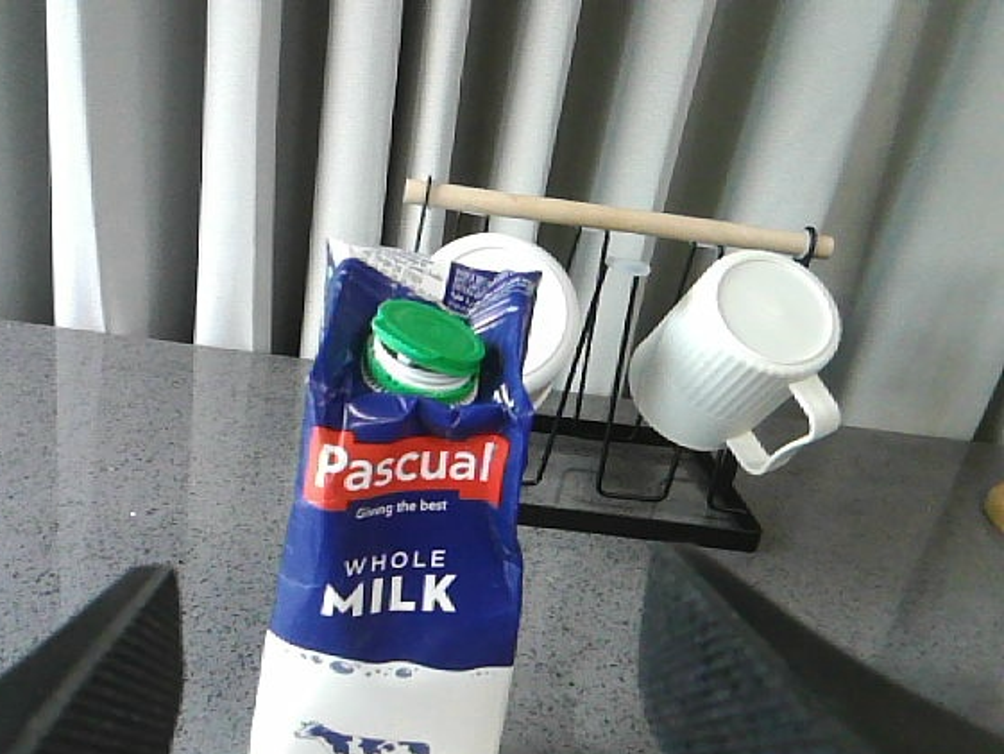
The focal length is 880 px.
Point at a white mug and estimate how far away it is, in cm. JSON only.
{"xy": [747, 339], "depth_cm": 44.1}
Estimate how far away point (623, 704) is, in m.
0.387
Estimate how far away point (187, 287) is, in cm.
70.6
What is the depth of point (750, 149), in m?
0.643
